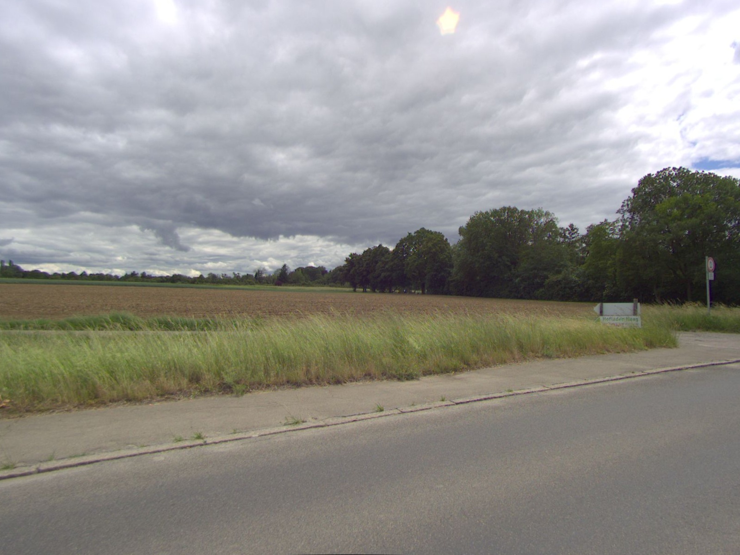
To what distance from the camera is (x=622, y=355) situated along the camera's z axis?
1045 cm

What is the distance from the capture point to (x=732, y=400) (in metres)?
6.46

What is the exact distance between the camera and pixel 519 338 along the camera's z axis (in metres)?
10.3

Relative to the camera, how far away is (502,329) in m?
10.2

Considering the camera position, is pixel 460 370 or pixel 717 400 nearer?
pixel 717 400

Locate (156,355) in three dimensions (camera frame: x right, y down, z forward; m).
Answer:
(-3.08, 1.08, 6.41)

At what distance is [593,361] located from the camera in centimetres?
940

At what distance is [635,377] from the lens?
8.05 meters

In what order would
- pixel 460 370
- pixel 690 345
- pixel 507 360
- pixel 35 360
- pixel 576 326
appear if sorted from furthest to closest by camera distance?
pixel 690 345, pixel 576 326, pixel 507 360, pixel 460 370, pixel 35 360

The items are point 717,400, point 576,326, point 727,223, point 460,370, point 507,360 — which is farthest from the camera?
point 727,223

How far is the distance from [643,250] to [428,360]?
283 ft

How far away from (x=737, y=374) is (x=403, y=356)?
609cm

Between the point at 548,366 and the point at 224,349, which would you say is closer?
the point at 224,349

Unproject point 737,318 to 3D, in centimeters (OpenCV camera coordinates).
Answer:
(1513, 162, 1943)

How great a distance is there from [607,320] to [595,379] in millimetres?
5788

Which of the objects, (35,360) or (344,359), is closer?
(35,360)

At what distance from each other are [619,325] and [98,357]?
501 inches

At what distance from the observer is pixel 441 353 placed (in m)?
8.76

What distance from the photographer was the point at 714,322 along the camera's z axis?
1938cm

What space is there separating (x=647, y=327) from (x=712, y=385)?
6197 mm

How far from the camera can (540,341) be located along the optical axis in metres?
10.6

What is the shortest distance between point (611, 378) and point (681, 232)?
87.7 metres

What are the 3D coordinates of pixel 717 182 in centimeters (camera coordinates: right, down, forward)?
(5951, -1565, 8095)
